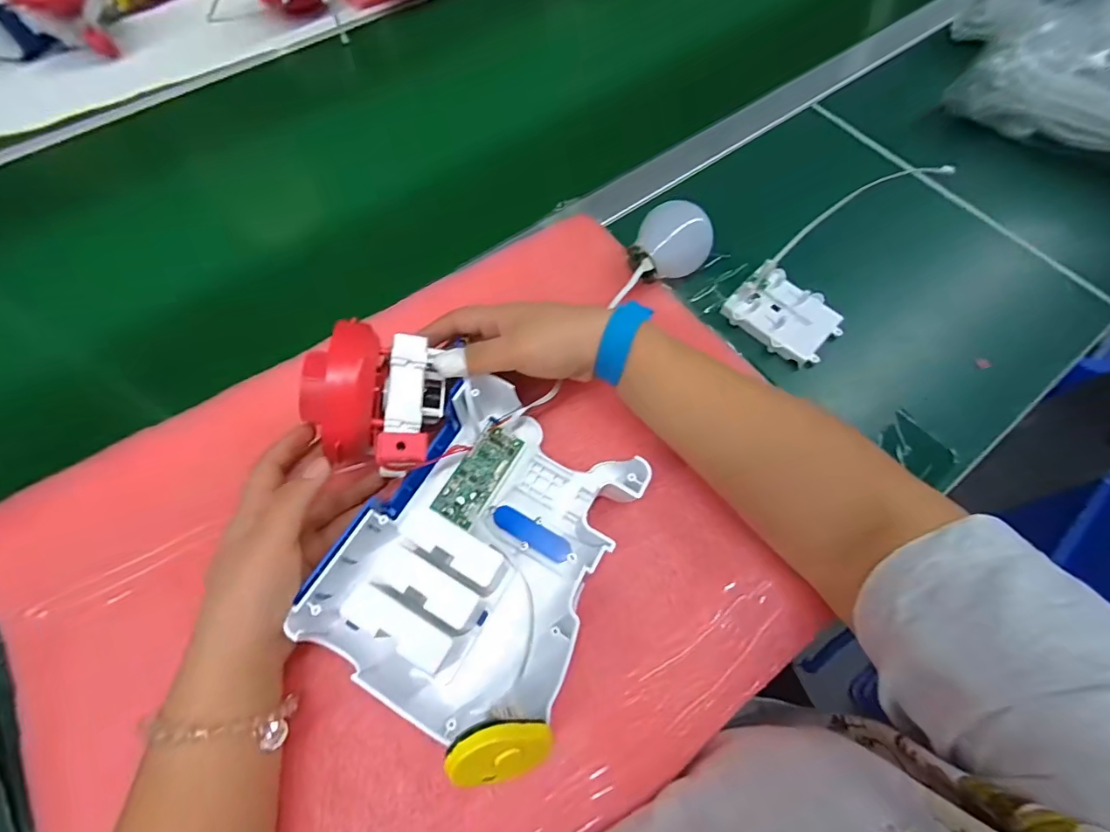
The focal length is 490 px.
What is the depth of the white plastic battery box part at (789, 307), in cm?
40.6
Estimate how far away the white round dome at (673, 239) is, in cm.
41.0
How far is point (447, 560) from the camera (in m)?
0.255
